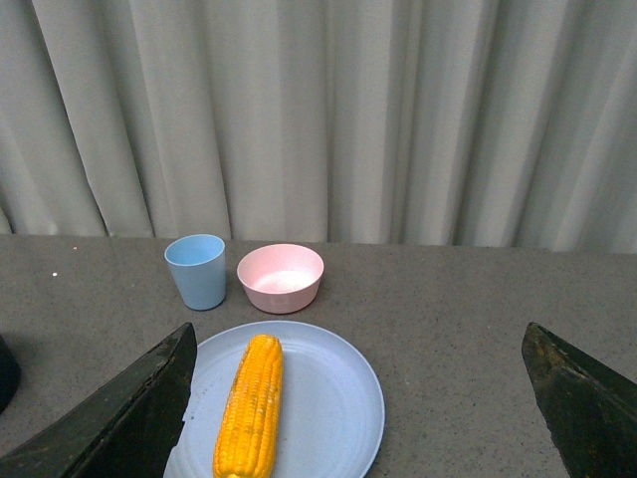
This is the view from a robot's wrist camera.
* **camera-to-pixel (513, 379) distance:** 43.0 centimetres
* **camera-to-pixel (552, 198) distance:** 65.2 centimetres
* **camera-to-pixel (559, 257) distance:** 64.7 centimetres
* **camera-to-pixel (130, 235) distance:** 71.9 centimetres
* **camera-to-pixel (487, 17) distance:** 51.7 centimetres
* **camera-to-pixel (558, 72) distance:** 54.9 centimetres
